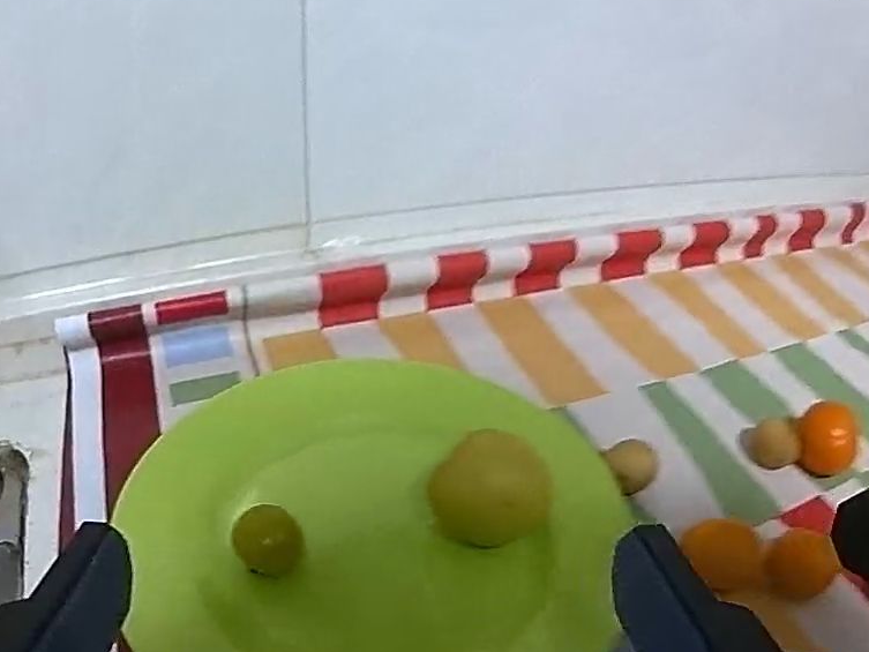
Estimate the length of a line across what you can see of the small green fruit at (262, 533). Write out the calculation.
Actual span ≈ 3.1 cm
Endpoints: (245, 510), (291, 572)
Apparent span = √((291 − 245)² + (572 − 510)²) = 77 px
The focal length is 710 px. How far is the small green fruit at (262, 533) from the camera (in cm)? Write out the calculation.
Depth = focal length × actual span / apparent span = 710 × 3.1 / 77 = 28.6 cm
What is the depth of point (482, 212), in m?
0.46
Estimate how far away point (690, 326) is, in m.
0.45
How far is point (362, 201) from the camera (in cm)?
42.7
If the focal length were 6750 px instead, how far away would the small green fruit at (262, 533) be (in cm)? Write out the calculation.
Depth = focal length × actual span / apparent span = 6750 × 3.1 / 77 = 271.8 cm
